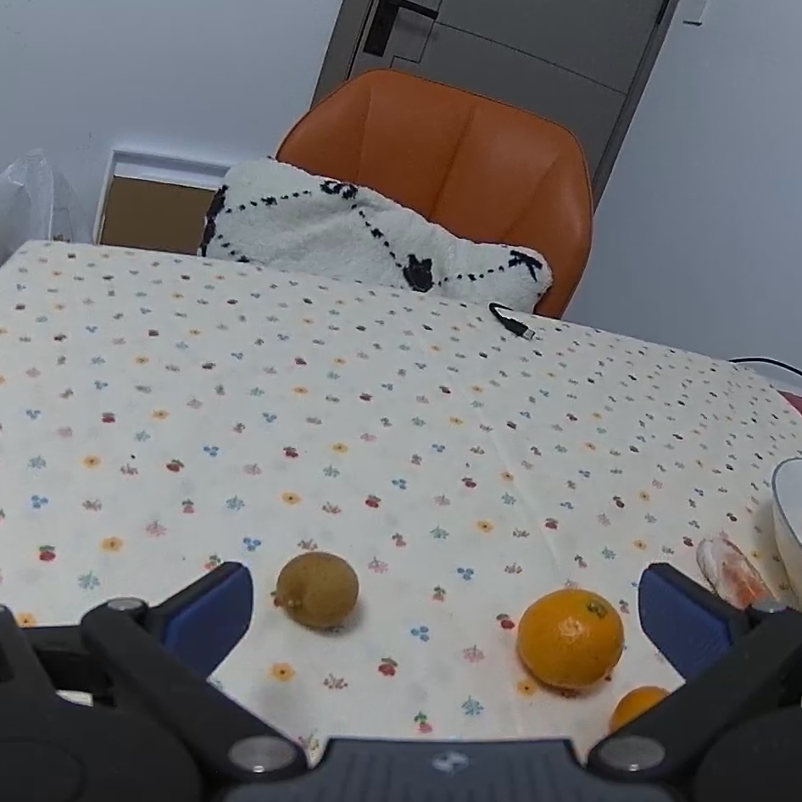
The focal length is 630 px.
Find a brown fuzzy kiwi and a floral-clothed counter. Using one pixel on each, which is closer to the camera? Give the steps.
Brown fuzzy kiwi: pixel (316, 590), depth ≈ 19.9 cm
Floral-clothed counter: pixel (286, 430), depth ≈ 29.7 cm
Comparison: 19.9 < 29.7
Answer: brown fuzzy kiwi
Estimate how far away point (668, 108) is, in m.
1.49
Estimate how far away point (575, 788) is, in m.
0.05
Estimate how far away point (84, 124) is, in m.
1.27
